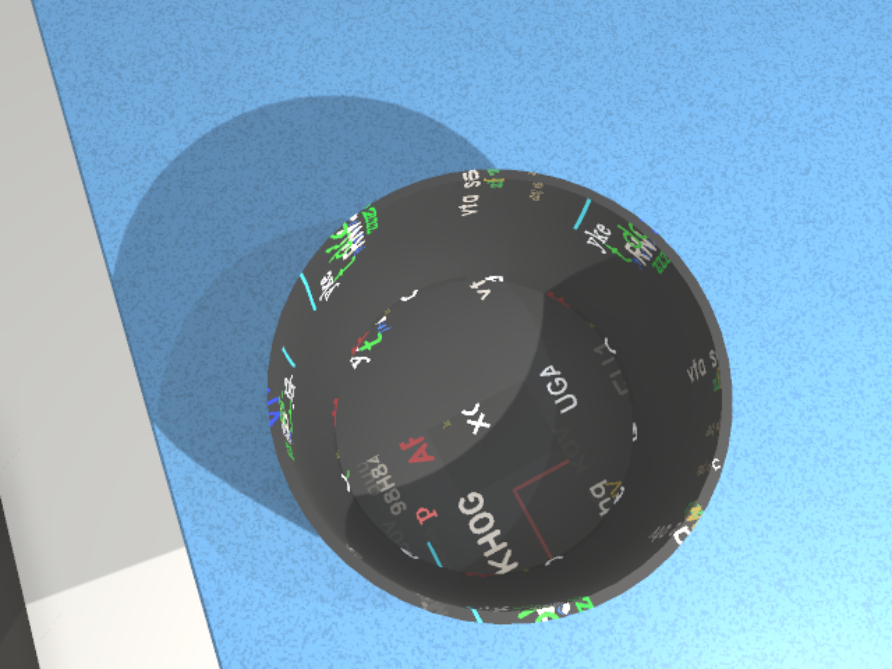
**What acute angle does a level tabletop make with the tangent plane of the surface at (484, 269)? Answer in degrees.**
64°

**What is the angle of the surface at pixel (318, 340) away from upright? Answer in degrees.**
12°

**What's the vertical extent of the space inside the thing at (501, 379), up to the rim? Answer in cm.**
8.9cm

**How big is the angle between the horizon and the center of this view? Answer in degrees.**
73°

